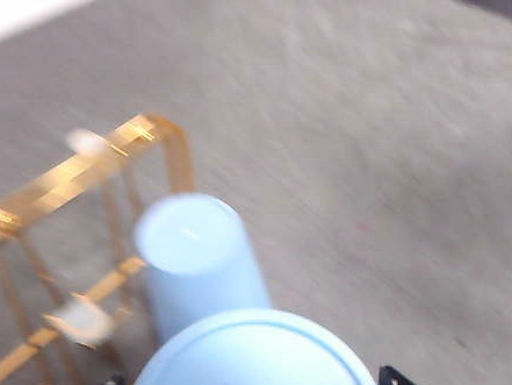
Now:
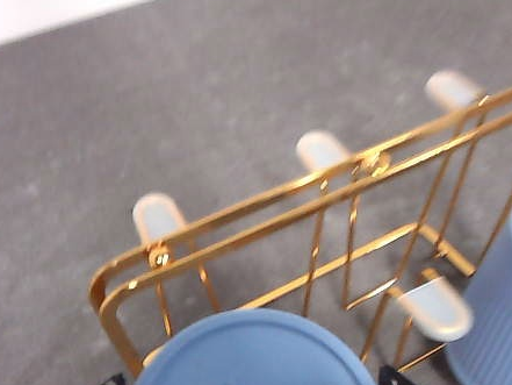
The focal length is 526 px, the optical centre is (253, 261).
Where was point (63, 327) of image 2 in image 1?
out of view
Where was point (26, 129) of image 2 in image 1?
out of view
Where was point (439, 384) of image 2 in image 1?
hidden
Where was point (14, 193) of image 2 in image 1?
out of view
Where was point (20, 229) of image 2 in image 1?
out of view
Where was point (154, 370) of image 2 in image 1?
moved
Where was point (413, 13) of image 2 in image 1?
[116, 80]
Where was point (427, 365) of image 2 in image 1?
hidden
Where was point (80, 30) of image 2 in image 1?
out of view
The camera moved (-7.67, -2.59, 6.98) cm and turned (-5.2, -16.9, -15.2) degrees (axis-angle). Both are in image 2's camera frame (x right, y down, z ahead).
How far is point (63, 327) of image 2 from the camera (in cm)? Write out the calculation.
Match in image 1: out of view, so can't triangulate
Estimated depth ≈ 36.3 cm
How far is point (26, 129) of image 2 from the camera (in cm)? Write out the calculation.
Match in image 1: out of view, so can't triangulate
Estimated depth ≈ 47.7 cm
